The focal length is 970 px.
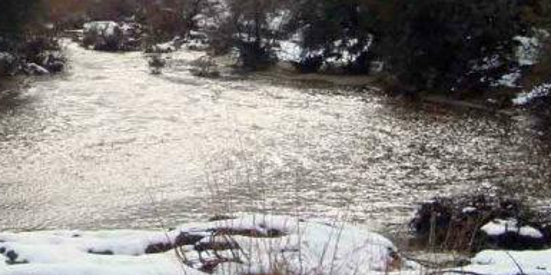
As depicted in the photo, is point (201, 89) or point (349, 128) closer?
point (349, 128)

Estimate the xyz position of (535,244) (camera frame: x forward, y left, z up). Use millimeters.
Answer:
(12981, -3236, -1332)

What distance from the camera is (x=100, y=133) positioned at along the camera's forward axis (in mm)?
20423

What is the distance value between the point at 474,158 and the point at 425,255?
31.5 ft

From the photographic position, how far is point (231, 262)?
725 cm

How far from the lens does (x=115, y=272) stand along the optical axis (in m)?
7.35

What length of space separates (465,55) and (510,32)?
138 cm

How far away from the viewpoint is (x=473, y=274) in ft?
26.5

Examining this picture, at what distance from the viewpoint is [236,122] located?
881 inches

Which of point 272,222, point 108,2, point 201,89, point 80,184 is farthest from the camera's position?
point 108,2

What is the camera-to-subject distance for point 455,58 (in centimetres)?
2970

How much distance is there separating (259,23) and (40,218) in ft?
71.8

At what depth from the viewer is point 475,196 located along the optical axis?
15.2 meters

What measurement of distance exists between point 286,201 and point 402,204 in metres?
1.76

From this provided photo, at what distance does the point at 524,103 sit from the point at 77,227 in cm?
1580

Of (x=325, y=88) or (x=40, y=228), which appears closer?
(x=40, y=228)

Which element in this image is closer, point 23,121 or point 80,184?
point 80,184

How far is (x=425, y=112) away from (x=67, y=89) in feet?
32.2

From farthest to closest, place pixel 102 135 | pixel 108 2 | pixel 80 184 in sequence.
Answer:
pixel 108 2, pixel 102 135, pixel 80 184

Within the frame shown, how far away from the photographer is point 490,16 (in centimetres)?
2961

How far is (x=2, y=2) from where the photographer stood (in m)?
26.4

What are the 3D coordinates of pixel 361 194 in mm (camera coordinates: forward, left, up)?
(15746, -1323, -885)

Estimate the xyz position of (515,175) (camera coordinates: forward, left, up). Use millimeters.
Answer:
(17660, -4093, -637)
